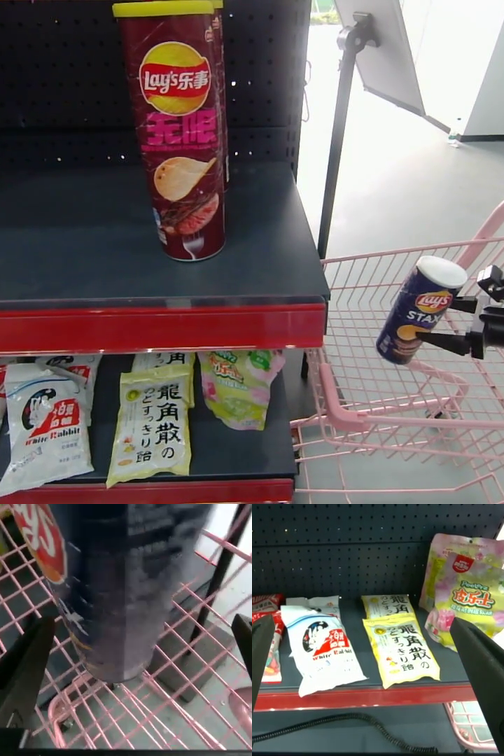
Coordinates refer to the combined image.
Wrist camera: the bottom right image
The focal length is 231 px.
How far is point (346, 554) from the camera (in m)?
0.558
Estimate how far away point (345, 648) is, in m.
0.472
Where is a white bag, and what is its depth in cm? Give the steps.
Location: (323, 647)
Edges: (291, 651), (346, 636)
Apparent span = sqrt((346 - 291)^2 + (651 - 636)^2) = 57 px
Physical span: about 11.7 cm
Depth = focal length * physical span / apparent span = 231 * 11.7 / 57 = 47.4 cm
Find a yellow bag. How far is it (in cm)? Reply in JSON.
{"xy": [399, 647], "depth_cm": 50.1}
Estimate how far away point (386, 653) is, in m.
0.493
